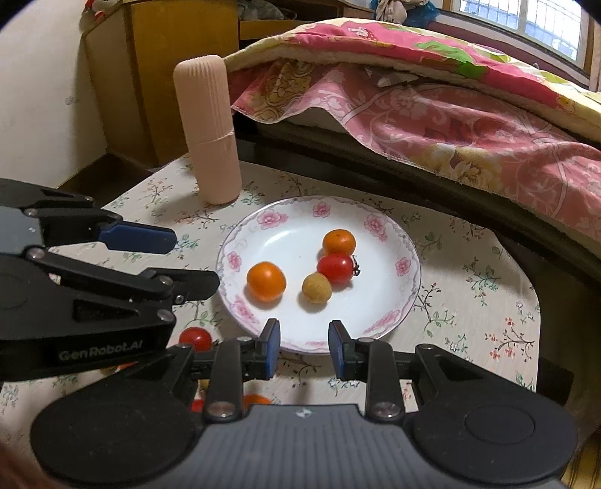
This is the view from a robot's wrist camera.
Question: Check whether the fruit at <266, 281> measures more than 20 mm from side to side. True or false?
Answer: True

Question: What's the depth of the flowered plate at <284, 233> in this frame? Give it in millimetres. Leave out the unit.
Answer: 302

Question: Nearer to camera: the tomato at <339, 240>, or the fruit at <266, 281>?
Answer: fruit

